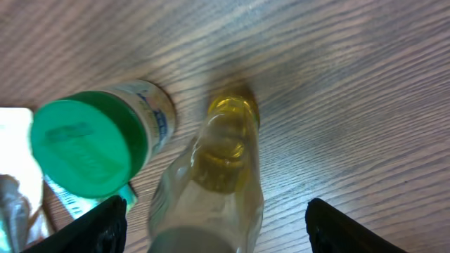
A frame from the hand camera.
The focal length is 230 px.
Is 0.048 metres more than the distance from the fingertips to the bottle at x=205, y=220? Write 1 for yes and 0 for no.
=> 1
